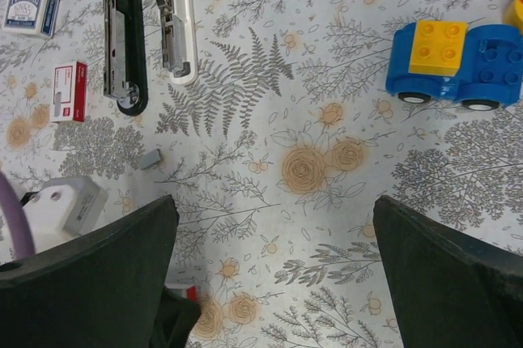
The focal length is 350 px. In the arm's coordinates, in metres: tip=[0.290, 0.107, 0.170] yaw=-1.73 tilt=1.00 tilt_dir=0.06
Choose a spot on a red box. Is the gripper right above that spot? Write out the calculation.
Red box: pixel (69, 99)
Where the gripper would land: (337, 198)
Gap right in the picture ≈ -0.293 m
Gap up in the picture ≈ 0.109 m
Picture right, in the arm's axes = (cos(yaw), sin(yaw)) = (cos(-1.73), sin(-1.73)) = (-0.159, -0.987)
Picture up, in the arm's axes = (-sin(yaw), cos(yaw)) = (0.987, -0.159)
Move = gap right * picture right + gap up * picture up = -0.293 * (-0.159, -0.987) + 0.109 * (0.987, -0.159) = (0.154, 0.272) m
Target = tip + move = (0.290, 0.107) + (0.154, 0.272) = (0.444, 0.379) m
Length of the move = sqrt(0.154^2 + 0.272^2) = 0.313 m
Lined up (within 0.02 m)? 0.313 >= 0.02, so no
